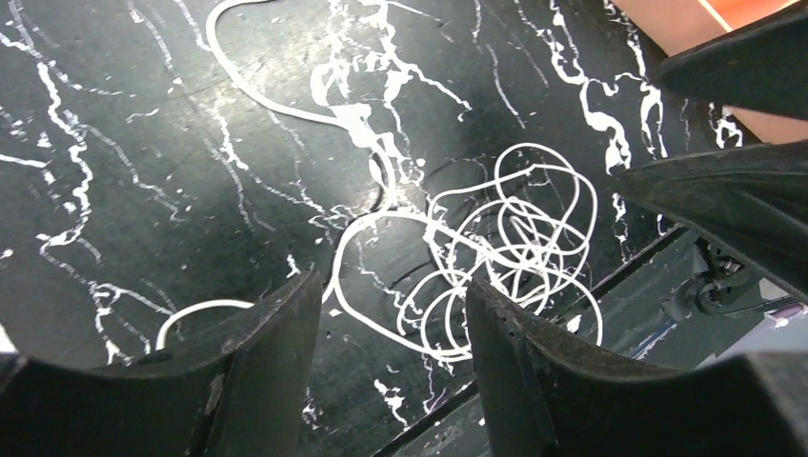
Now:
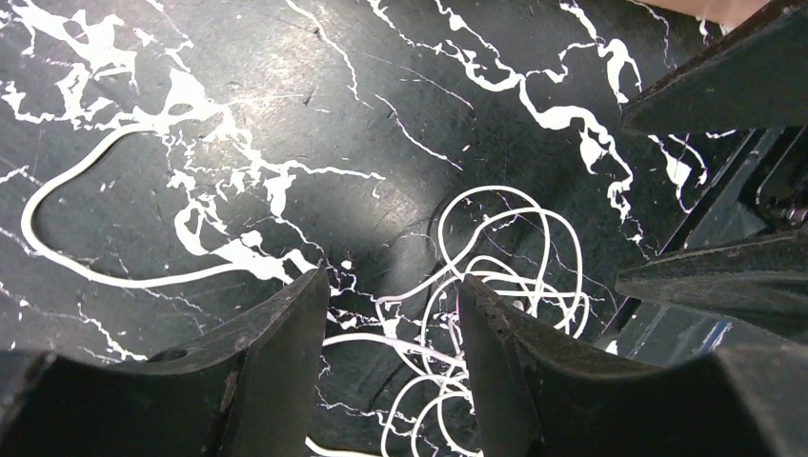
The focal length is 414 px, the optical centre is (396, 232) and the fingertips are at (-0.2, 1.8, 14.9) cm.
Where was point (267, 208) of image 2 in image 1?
[382, 92]
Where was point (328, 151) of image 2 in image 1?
[441, 70]
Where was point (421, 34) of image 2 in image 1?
[533, 17]
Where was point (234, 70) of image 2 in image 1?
out of view
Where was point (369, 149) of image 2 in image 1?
[469, 82]
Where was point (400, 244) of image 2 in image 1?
[462, 164]
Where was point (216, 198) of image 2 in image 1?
[350, 67]
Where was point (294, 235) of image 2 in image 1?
[393, 122]
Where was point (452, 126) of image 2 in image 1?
[529, 92]
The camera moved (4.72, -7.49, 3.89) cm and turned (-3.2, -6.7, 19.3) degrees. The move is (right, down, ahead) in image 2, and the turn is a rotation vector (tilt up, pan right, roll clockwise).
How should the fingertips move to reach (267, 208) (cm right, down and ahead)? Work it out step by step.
In image 1: (382, 92)
Lens distortion: small
Without the rotation = (382, 92) rotated by (3.2, 6.7, -19.3) degrees = (380, 71)
Shift in y = 71 - 208 = -137 px
Pixels from centre = 71 - 232 = -161 px
Depth = (focal length · move down - pixels from centre · move ahead) / shift = (414 · (-7.49) - (-161) · 3.89) / (-137) = (-3100.86 - (-626.29)) / (-137) = -2474.57 / (-137) = 18.1 cm
Right of the camera = (x - centre x) · depth / focal length = (267 - 396) · 18.1 / 414 = -5.6 cm
Down from the camera = (y - centre y) · depth / focal length = (208 - 232) · 18.1 / 414 = -1.0 cm
Offset = (right, down, depth) - fingertips = (-5.6, -1.0, 18.1) - (-0.2, 1.8, 14.9) = (-5.4, -2.8, 3.2) cm
Would the fingertips close on that exact spot? no
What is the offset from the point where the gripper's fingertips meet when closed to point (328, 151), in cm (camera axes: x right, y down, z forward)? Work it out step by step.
In image 1: (441, 70)
Lens distortion: small
Without the rotation = (441, 70) rotated by (3.2, 6.7, -19.3) degrees = (429, 27)
Shift in y = 27 - 151 = -124 px
Pixels from centre = 27 - 232 = -205 px
Depth = (focal length · move down - pixels from centre · move ahead) / shift = (414 · (-7.49) - (-205) · 3.89) / (-124) = (-3100.86 - (-797.45)) / (-124) = -2303.41 / (-124) = 18.6 cm
Right of the camera = (x - centre x) · depth / focal length = (328 - 396) · 18.6 / 414 = -3.1 cm
Down from the camera = (y - centre y) · depth / focal length = (151 - 232) · 18.6 / 414 = -3.6 cm
Offset = (right, down, depth) - fingertips = (-3.1, -3.6, 18.6) - (-0.2, 1.8, 14.9) = (-2.9, -5.4, 3.7) cm
Would the fingertips close on that exact spot? no
